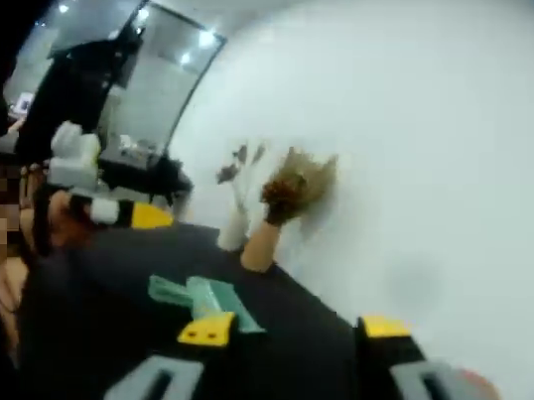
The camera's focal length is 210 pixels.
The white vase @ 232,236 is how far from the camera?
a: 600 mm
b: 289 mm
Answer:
a
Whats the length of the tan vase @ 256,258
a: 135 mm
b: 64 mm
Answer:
a
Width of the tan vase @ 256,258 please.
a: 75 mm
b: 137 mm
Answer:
a
